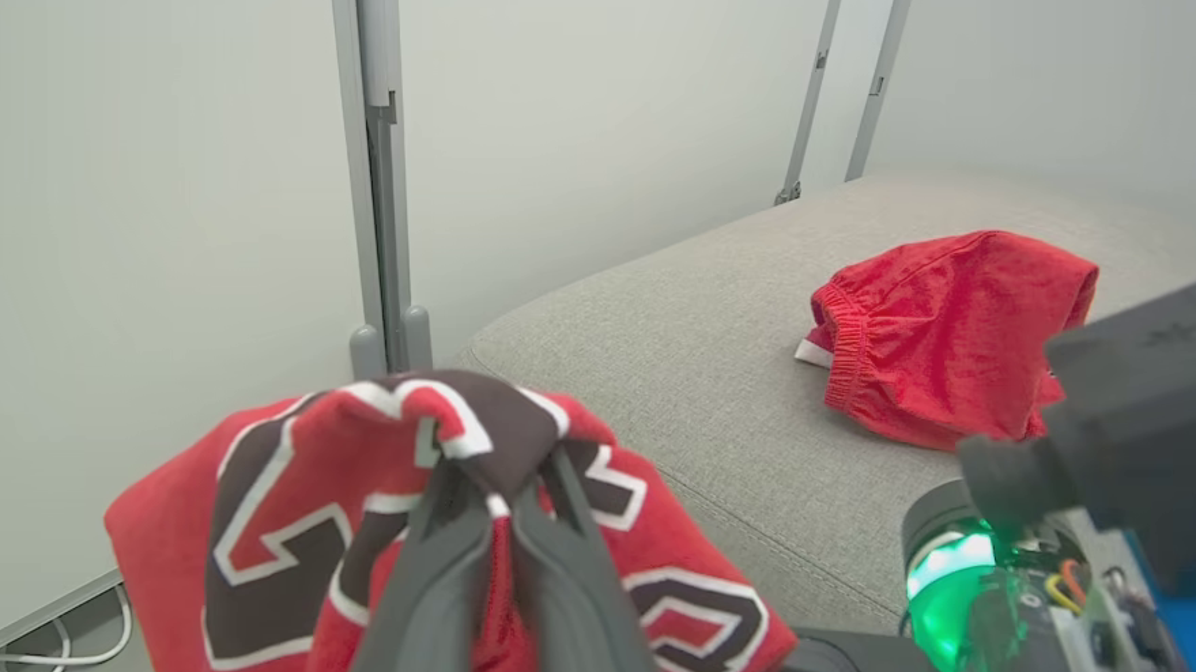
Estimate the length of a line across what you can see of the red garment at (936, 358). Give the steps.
Real size: about 13.2 cm
Edge pixels: (915, 442), (968, 234)
Apparent size = sqrt((968 - 915)^2 + (442 - 234)^2) = 215 px
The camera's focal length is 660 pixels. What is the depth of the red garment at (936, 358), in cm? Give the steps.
Distance from the camera = focal length * real size / apparent size = 660 * 13.2 / 215 = 40.5 cm
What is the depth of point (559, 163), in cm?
93.7
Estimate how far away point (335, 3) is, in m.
0.622
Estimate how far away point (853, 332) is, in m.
0.412
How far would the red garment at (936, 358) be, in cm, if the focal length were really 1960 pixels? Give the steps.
Distance from the camera = focal length * real size / apparent size = 1960 * 13.2 / 215 = 120.3 cm
